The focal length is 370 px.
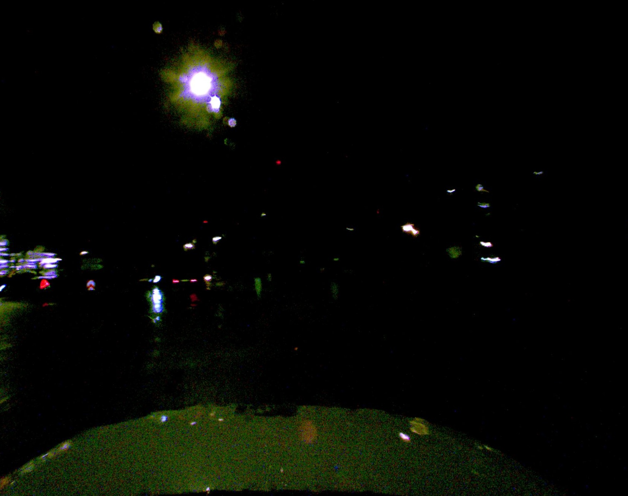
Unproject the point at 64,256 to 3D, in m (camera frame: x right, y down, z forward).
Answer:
(-19.16, 0.58, 25.38)

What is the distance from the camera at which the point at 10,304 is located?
3177cm

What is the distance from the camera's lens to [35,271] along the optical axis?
28.8 metres

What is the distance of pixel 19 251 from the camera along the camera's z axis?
28118 mm

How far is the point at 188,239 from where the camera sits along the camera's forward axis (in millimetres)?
26349

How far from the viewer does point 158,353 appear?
21.4 ft

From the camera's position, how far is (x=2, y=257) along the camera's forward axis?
1078 inches

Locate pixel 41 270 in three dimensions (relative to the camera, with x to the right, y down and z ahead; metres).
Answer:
(-24.21, 1.88, 29.14)

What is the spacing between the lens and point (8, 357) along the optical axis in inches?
239

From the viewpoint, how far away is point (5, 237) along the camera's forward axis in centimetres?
2759

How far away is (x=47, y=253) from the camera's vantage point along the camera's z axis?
29505 millimetres

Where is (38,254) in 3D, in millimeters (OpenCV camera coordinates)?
(-24395, 571, 29068)
